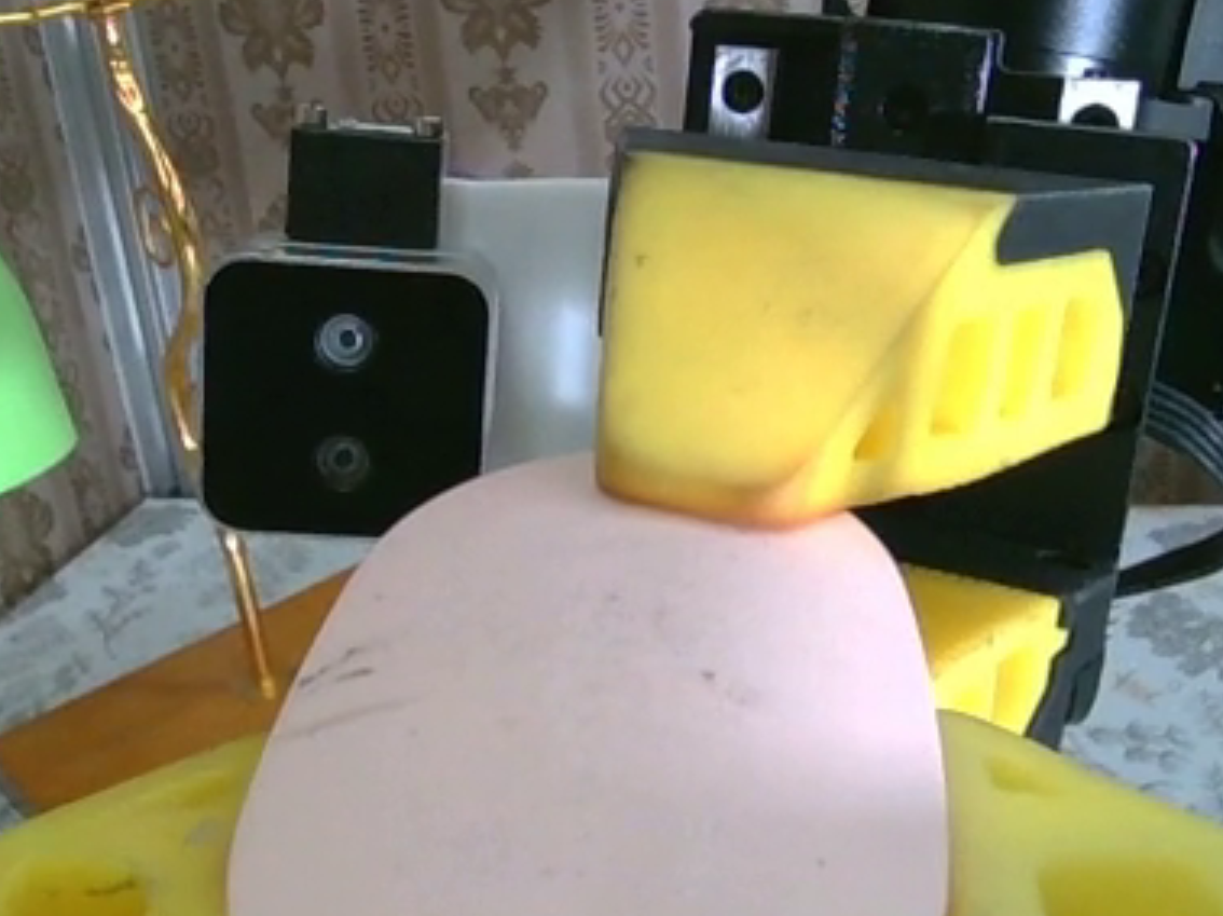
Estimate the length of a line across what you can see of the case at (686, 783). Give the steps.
Physical span: about 3.8 cm
Edges: (253, 783), (943, 783)
Span in the image = 943 - 253 = 690 px
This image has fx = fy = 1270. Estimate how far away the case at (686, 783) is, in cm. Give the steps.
Distance from the camera = focal length * physical span / span in the image = 1270 * 3.8 / 690 = 7.0 cm
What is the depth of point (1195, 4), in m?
0.220
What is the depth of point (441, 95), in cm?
74.7
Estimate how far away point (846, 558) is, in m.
0.086
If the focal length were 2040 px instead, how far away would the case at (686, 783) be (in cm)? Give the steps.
Distance from the camera = focal length * physical span / span in the image = 2040 * 3.8 / 690 = 11.2 cm
